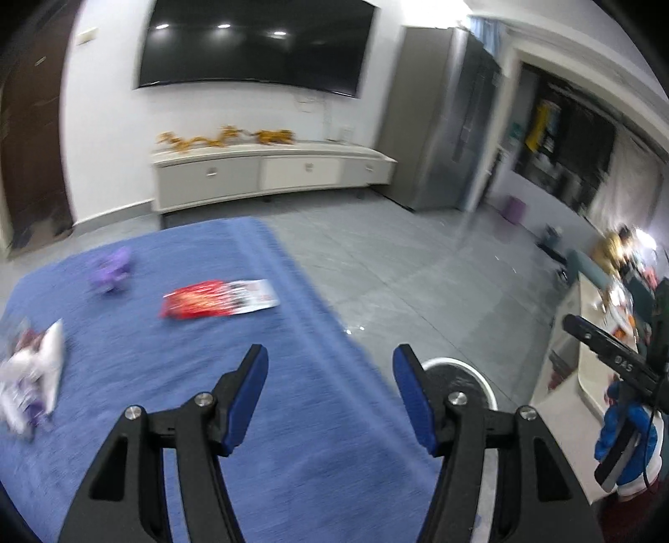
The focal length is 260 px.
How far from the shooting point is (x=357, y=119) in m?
1.80

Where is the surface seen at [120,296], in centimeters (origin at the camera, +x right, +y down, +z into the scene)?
(-30.2, 2.2, 27.9)

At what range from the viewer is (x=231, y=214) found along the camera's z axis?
4.700ft

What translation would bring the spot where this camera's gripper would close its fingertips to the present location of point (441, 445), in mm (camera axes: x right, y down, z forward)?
(33, 14, -71)

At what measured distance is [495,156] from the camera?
247.7 cm

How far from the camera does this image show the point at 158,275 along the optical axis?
0.32 m

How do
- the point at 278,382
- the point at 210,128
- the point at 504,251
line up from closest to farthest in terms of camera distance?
the point at 278,382
the point at 210,128
the point at 504,251

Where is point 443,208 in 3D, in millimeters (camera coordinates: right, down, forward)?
(1150, -749, 2383)

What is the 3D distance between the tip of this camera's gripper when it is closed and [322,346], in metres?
0.17

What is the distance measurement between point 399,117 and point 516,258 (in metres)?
1.62

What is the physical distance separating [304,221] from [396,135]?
1168mm

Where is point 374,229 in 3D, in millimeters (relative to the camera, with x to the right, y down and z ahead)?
(287, -334, 1633)

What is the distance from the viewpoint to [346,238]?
57.61 inches

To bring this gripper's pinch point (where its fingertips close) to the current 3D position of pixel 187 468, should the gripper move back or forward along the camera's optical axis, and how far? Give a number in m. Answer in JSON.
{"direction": "back", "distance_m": 0.087}

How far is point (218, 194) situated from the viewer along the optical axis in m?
1.27

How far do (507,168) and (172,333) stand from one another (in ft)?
13.81

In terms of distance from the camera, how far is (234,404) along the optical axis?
0.07 m

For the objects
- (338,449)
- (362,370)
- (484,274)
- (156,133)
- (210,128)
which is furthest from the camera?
(484,274)

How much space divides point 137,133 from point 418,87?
1.98 meters

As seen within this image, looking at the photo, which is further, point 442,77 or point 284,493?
point 442,77

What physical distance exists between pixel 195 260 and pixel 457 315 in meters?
1.15

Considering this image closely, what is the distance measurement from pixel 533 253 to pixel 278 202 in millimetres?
2698

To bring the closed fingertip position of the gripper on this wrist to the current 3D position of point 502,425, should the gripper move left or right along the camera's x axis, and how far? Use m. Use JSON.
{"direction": "right", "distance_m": 0.057}

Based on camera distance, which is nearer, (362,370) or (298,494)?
(298,494)

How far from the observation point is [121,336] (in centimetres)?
23.5

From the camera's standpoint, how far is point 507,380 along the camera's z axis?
861mm

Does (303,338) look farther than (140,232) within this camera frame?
No
